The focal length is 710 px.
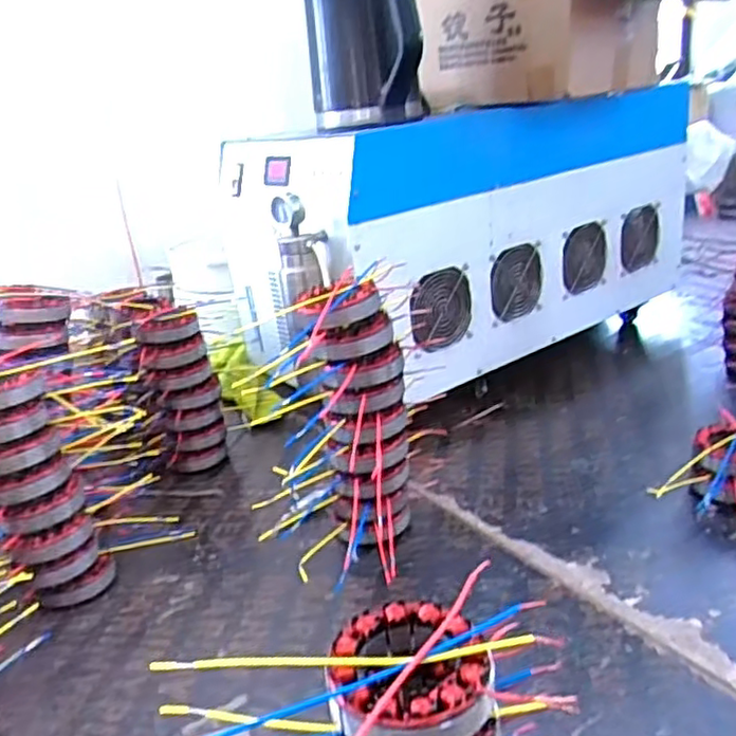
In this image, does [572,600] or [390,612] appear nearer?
[390,612]

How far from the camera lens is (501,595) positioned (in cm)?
68.5

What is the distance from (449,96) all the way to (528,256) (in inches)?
10.65

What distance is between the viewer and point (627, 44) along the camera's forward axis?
1002 millimetres

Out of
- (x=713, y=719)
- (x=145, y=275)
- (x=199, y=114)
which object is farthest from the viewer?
(x=199, y=114)

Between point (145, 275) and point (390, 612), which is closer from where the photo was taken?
point (390, 612)

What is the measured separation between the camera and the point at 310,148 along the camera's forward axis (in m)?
0.935

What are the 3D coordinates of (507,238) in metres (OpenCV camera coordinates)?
(0.204, -0.190, 1.040)

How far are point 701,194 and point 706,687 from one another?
1.974 metres

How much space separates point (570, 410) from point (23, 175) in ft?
4.798

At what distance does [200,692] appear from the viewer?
2.001 feet

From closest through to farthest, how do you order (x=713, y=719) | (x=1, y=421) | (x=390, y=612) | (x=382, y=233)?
1. (x=390, y=612)
2. (x=713, y=719)
3. (x=1, y=421)
4. (x=382, y=233)

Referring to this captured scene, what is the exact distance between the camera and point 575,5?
35.55 inches

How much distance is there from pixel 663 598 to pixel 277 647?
0.358 m

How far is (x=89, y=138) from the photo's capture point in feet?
5.788

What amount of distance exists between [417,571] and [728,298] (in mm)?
693

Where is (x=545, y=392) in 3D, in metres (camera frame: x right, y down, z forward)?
(0.278, 0.039, 1.110)

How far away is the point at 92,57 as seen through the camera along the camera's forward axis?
1.722m

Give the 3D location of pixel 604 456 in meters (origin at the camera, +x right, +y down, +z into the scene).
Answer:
(0.303, 0.113, 0.907)

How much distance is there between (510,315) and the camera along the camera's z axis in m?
1.078

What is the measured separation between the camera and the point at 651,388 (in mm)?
1084

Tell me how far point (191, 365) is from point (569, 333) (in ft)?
2.009

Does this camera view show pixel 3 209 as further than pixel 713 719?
Yes
